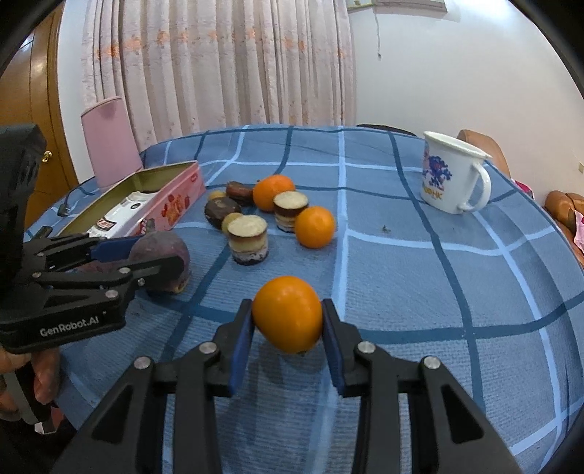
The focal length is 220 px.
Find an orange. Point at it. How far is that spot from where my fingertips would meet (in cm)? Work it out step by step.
Where the fingertips would meet: pixel (287, 311), depth: about 12.9 cm
Orange: pixel (287, 319), depth: about 9.6 cm
Ahead = object depth - fingertip depth = 9.6 - 12.9 = -3.3 cm
Right of the fingertips: about 0.0 cm
Down from the fingertips: about -0.5 cm
Distance = sqrt(ahead^2 + right^2 + down^2) = sqrt((-3.3)^2 + 0.0^2 + (-0.5)^2) = 3.3 cm
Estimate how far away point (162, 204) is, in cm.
21.3
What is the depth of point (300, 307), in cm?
9.8
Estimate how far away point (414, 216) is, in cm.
23.1
